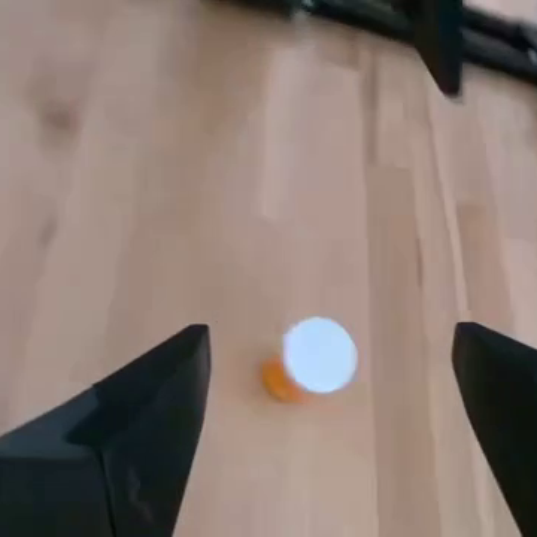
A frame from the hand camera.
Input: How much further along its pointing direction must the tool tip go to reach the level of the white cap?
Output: 15.4 centimetres
